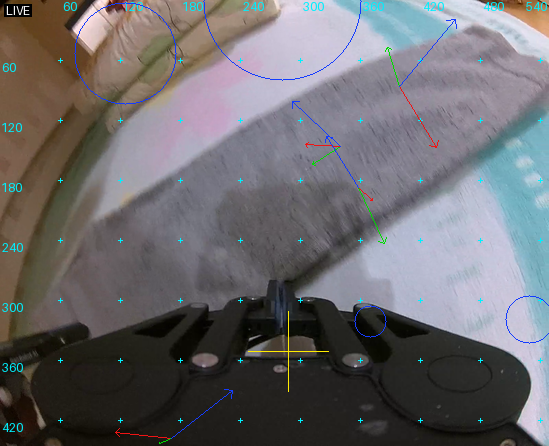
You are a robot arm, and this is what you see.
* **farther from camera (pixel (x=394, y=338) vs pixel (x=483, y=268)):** pixel (x=483, y=268)
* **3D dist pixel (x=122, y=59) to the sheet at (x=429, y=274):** 0.78 metres
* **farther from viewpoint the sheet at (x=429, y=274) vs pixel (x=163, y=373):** the sheet at (x=429, y=274)
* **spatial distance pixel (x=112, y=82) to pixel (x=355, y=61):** 0.67 metres
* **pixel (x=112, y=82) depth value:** 0.52 metres
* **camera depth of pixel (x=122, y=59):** 0.47 metres
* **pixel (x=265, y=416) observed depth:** 0.04 metres
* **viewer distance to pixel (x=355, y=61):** 0.23 metres
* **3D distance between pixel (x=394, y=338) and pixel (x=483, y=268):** 0.09 metres
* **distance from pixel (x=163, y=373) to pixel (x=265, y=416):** 0.03 metres
